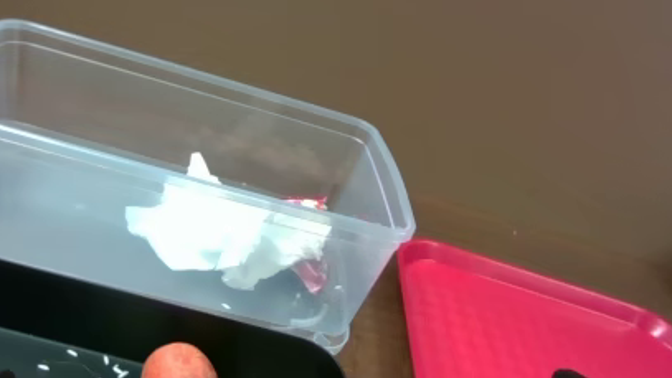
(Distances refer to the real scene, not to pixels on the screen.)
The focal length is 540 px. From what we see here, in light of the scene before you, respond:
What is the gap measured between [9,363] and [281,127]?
10.96 inches

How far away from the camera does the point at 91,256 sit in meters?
0.327

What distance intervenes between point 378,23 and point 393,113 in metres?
0.099

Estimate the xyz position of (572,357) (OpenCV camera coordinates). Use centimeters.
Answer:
(19.3, 13.9, 45.3)

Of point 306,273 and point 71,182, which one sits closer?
point 71,182

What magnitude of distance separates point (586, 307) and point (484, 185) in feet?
0.604

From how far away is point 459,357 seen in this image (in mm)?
399

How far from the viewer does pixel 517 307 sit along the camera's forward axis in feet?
1.608

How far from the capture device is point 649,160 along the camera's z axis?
25.60 inches

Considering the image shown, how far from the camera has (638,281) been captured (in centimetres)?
64.3

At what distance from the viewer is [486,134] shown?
0.628 meters

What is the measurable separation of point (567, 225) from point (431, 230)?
0.219m

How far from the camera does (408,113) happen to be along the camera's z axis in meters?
0.614

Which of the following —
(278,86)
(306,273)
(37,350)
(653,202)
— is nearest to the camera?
(37,350)

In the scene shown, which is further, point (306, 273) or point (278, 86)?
point (278, 86)

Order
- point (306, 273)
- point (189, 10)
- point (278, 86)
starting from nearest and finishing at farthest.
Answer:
point (306, 273) → point (189, 10) → point (278, 86)

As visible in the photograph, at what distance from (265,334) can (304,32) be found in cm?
36.8

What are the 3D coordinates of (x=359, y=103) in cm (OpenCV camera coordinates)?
(2.4, -9.5, 60.7)

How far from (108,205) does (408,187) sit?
413 millimetres

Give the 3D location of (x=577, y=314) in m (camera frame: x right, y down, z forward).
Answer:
(0.225, 0.118, 0.519)

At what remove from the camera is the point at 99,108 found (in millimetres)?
446

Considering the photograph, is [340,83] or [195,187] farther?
[340,83]

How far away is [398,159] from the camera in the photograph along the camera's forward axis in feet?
2.102
